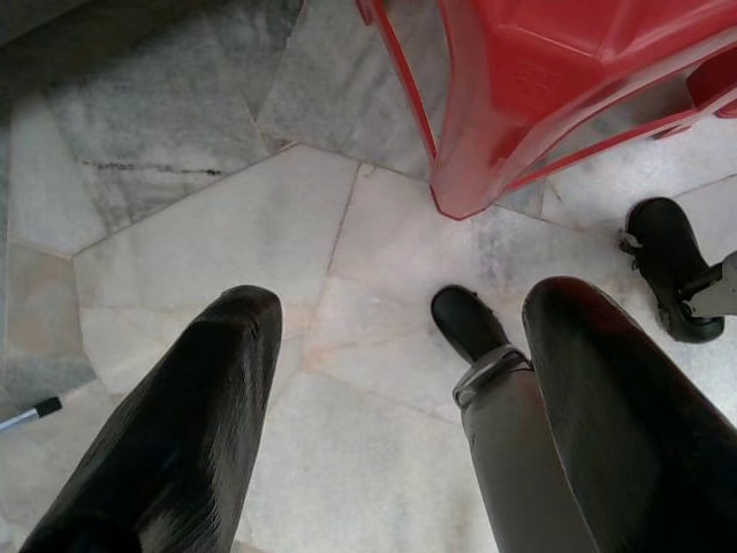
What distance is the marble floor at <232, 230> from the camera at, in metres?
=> ~0.66 m
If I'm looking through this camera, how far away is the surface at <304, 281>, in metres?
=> ~0.66 m
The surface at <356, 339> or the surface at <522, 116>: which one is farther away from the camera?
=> the surface at <356, 339>
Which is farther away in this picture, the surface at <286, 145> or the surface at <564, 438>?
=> the surface at <286, 145>
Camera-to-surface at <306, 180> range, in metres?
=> ~0.64 m
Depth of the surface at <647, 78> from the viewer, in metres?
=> ~0.19 m
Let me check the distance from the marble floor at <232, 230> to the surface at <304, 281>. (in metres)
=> ~0.13 m
